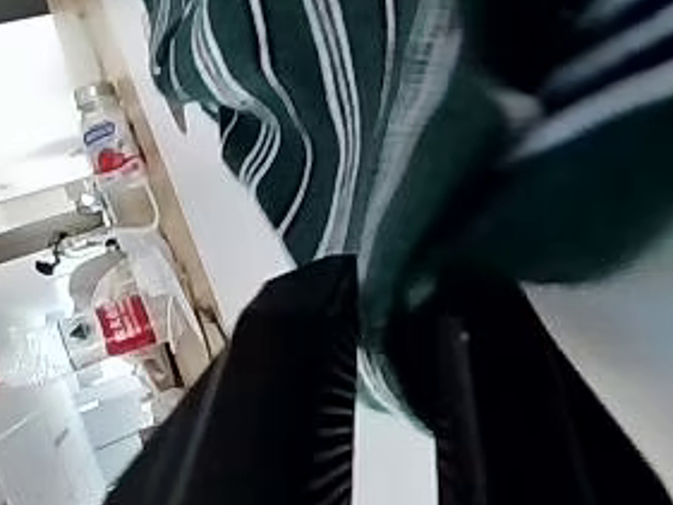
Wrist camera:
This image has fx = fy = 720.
point <295, 104> distance from point <353, 58> (inches) = 1.3
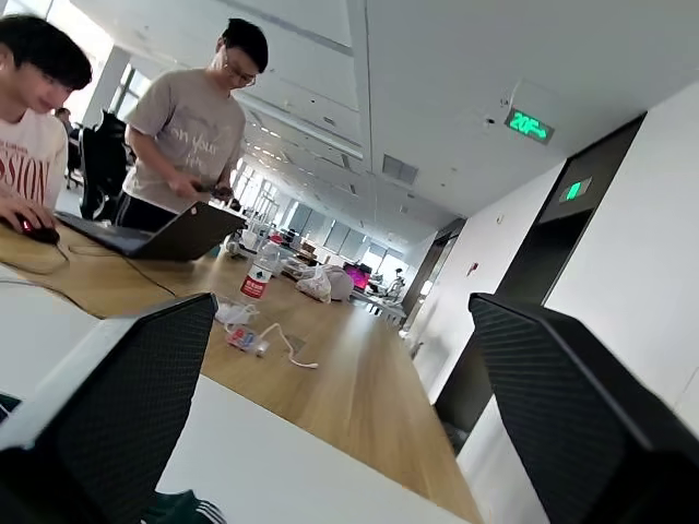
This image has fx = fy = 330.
point <151, 429> distance from point <293, 370> (inches) = 23.9
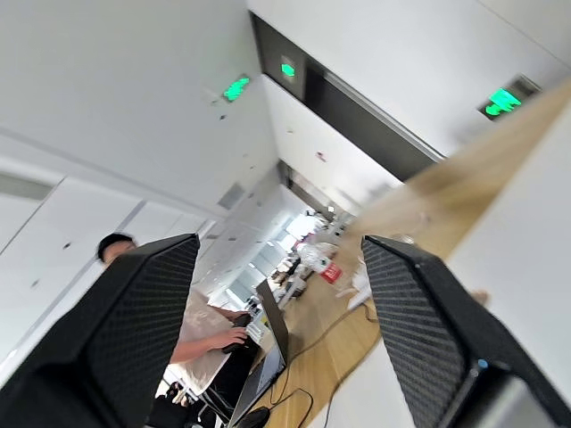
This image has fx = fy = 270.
point <176, 266> distance from point <306, 339> (inches) = 30.6
